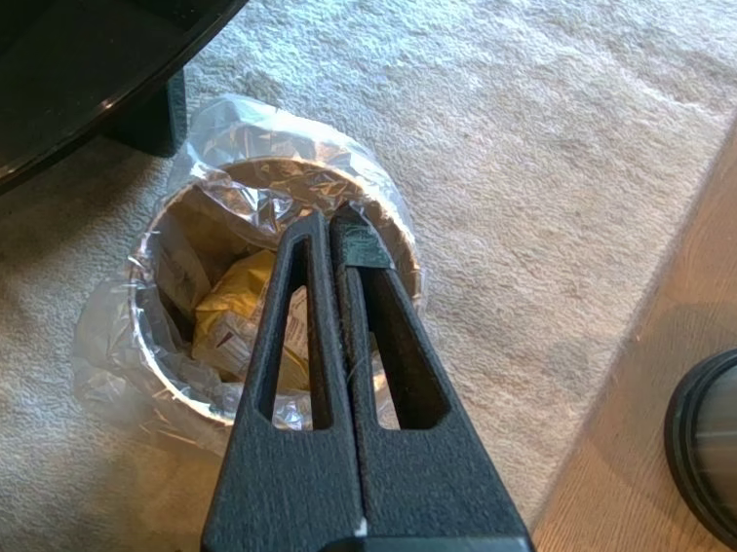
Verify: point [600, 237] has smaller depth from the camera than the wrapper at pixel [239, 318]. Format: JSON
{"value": false}

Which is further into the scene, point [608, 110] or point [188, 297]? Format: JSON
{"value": "point [608, 110]"}

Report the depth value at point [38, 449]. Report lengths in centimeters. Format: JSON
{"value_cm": 63.3}

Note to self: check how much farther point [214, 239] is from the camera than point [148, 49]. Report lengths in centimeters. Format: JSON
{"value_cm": 11.3}

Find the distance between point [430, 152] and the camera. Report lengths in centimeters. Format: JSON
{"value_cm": 78.0}

